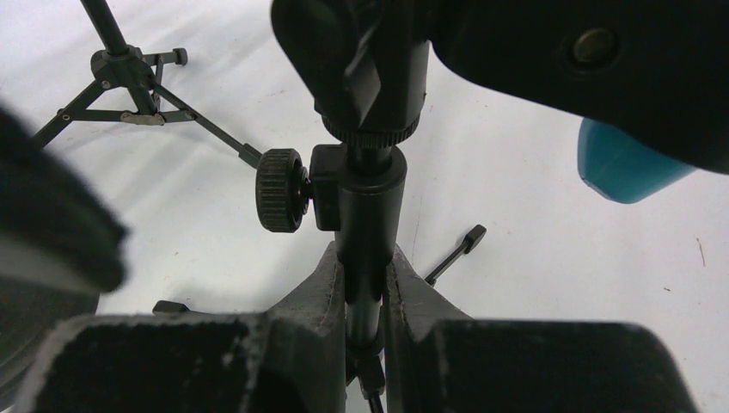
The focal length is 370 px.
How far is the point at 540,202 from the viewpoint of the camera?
291mm

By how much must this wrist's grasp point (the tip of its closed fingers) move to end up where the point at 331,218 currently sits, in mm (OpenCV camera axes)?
(-9, -14, -50)

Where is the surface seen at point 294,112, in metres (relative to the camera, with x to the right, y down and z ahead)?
(-0.069, -0.090, 0.349)

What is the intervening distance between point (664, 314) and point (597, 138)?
0.24 meters

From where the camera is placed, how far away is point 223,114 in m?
0.34

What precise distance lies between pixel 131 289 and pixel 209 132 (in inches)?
5.98

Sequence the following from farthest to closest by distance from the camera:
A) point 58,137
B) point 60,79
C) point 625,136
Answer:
1. point 60,79
2. point 58,137
3. point 625,136

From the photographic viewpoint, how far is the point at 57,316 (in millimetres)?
208

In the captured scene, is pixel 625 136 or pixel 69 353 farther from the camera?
pixel 625 136

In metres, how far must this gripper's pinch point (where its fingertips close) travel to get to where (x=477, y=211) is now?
0.16

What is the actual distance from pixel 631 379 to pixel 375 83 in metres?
0.05

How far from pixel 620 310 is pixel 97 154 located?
1.339ft

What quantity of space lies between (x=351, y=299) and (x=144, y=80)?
0.869 ft

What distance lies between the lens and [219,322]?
0.03 metres

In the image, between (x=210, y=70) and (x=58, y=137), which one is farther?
(x=210, y=70)

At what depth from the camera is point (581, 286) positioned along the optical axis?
9.69 inches

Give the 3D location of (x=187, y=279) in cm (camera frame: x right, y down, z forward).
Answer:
(-11.6, 4.6, 23.8)

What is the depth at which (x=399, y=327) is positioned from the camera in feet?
0.23

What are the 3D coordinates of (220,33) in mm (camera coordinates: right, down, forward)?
(-175, -207, 436)

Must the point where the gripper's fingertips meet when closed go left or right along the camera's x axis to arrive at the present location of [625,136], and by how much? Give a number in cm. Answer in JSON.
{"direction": "right", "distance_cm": 4.6}

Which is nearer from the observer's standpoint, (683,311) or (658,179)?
(658,179)

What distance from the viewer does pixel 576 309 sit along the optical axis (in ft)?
0.77

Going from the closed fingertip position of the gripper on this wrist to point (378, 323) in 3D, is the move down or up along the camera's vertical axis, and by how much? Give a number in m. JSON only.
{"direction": "down", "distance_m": 0.025}

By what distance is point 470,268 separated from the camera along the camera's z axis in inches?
9.90

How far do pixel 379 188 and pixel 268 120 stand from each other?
0.28 metres

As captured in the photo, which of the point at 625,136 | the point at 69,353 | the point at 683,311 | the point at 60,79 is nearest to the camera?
the point at 69,353

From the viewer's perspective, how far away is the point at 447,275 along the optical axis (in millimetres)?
248
